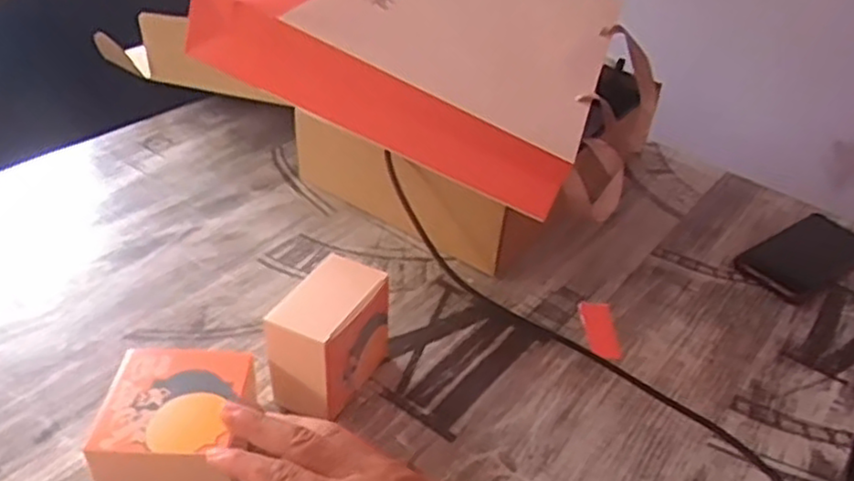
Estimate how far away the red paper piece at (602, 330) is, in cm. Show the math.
Endpoints: (592, 302), (607, 359)
Actual size ≈ 5.3 cm
Apparent size = √((607 - 592)² + (359 - 302)²) = 59 px
Focal length ≈ 700 px
Depth = focal length · actual size / apparent size = 700 · 5.3 / 59 = 62.9 cm
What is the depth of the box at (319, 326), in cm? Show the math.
Endpoints: (330, 253), (330, 420)
Actual size ≈ 12.4 cm
Apparent size = 420 - 253 = 167 px
Depth = focal length · actual size / apparent size = 700 · 12.4 / 167 = 52.0 cm
